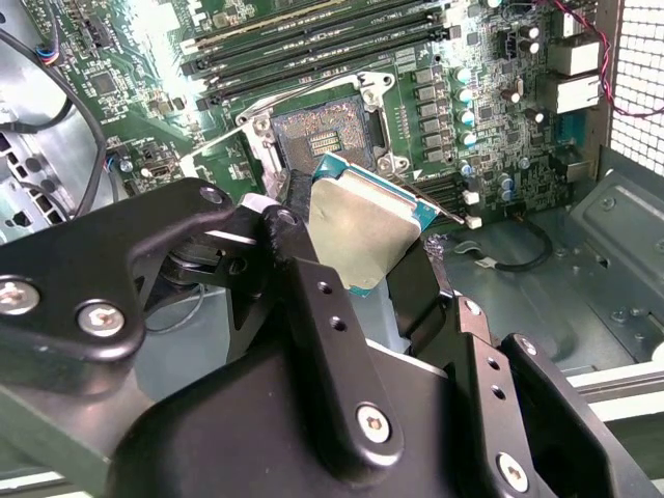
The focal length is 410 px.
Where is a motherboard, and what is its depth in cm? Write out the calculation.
Pixel: (233, 93)
Endpoints: (95, 114), (584, 114)
Apparent size = 584 - 95 = 489 px
Physical size ~ 30.8 cm
Distance = focal length * physical size / apparent size = 410 * 30.8 / 489 = 25.8 cm
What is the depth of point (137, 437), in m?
0.056
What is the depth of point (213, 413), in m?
0.060
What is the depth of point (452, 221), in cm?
30.2
